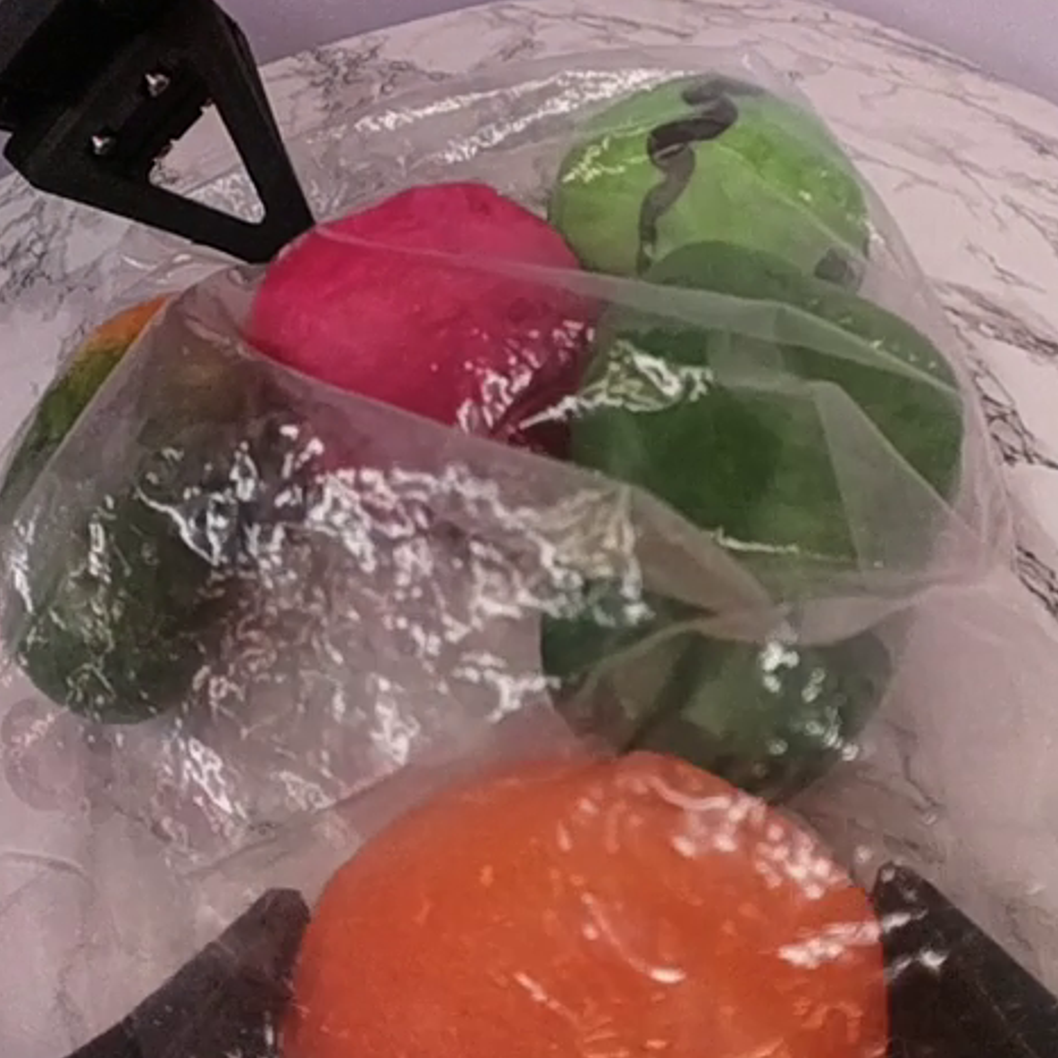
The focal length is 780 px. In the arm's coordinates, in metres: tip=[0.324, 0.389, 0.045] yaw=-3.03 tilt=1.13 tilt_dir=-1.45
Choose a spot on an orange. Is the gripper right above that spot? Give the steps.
Orange: pixel (575, 922)
Going straight down, the gripper lands at: (582, 933)
Offset right in the image ≈ 0.000 m
Offset up in the image ≈ -0.004 m
Image right, in the arm's axes = (cos(yaw), sin(yaw)) = (cos(-3.03), sin(-3.03)) = (-0.994, -0.111)
Image up, in the arm's axes = (-sin(yaw), cos(yaw)) = (0.111, -0.994)
Move = offset right × image right + offset up × image up = 0.000 × (-0.994, -0.111) + (-0.004) × (0.111, -0.994) = (0.000, 0.004) m
New position = tip + move = (0.324, 0.389) + (0.000, 0.004) = (0.324, 0.393) m
Length of the move = √(0.000² + 0.004²) = 0.004 m
Lined up (within 0.02 m)? 0.004 < 0.02, so yes
